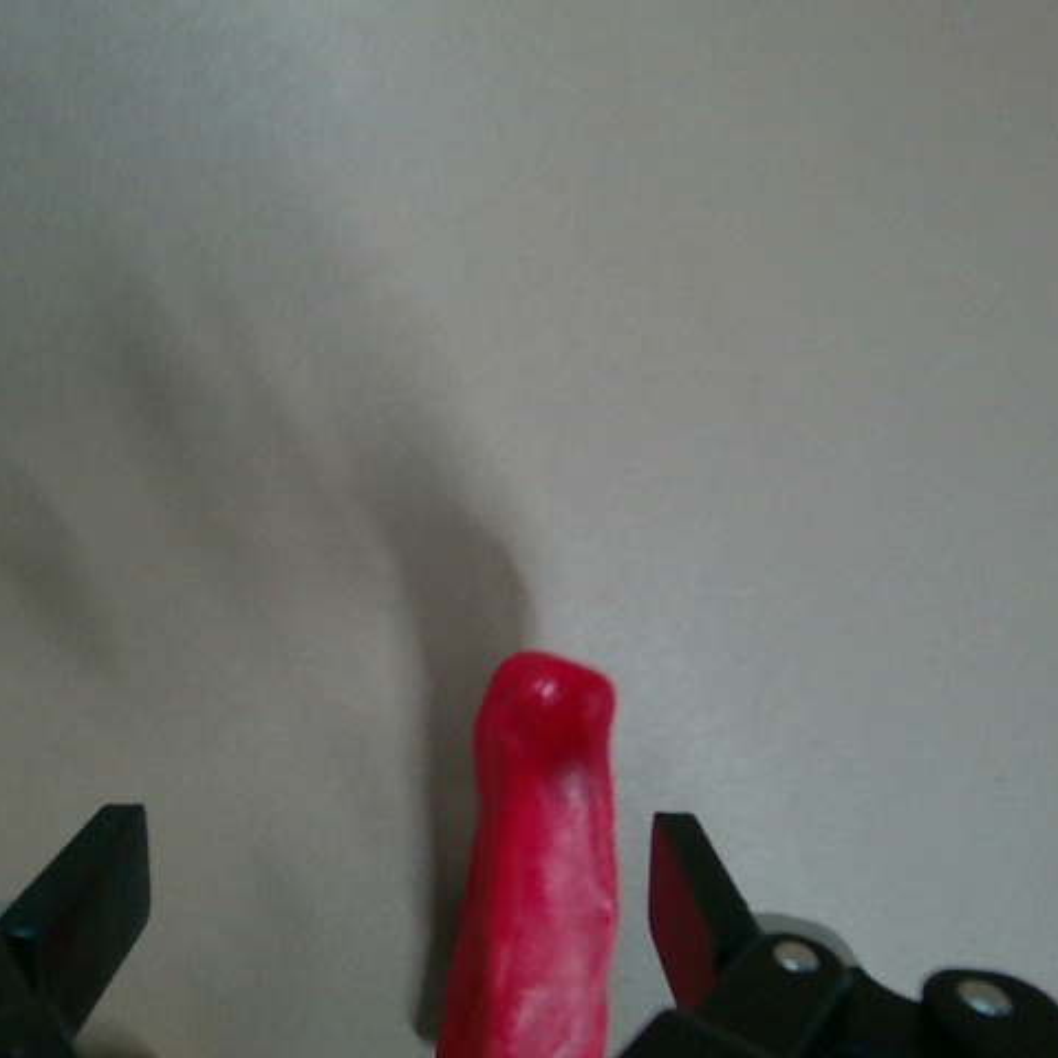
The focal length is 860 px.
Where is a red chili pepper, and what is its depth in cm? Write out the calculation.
Pixel: (527, 979)
Endpoints: (471, 853), (616, 867)
Size in pixels = sqrt((616 - 471)^2 + (867 - 853)^2) = 146 px
Physical size: about 3.1 cm
Distance from the camera = focal length * physical size / size in pixels = 860 * 3.1 / 146 = 18.3 cm
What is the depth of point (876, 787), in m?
0.229
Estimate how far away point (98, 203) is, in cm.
18.4
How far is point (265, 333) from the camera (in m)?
0.192
